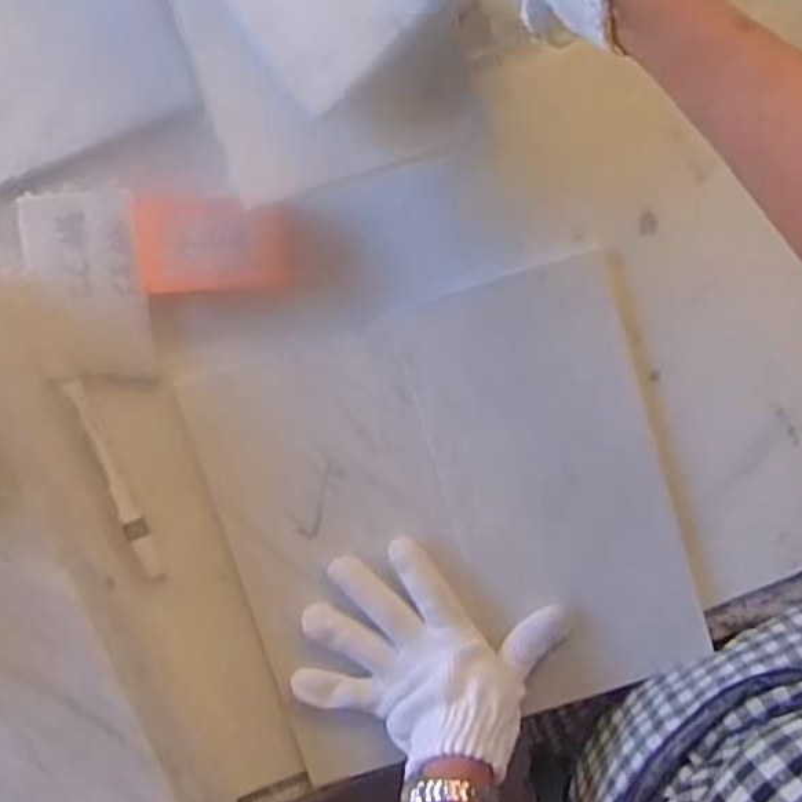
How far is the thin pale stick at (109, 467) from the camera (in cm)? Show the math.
Opposite edges: (67, 380), (159, 580)
Actual span ~ 14.9 cm
Span in pixels = sqrt((159 - 67)**2 + (580 - 380)**2) = 220 px
Focal length ~ 890 px
Distance = focal length * actual span / span in pixels = 890 * 14.9 / 220 = 60.3 cm
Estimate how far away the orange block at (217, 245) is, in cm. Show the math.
Opposite edges: (131, 244), (286, 237)
Actual span ~ 10.0 cm
Span in pixels = sqrt((286 - 131)**2 + (244 - 237)**2) = 155 px
Distance = focal length * actual span / span in pixels = 890 * 10.0 / 155 = 57.4 cm
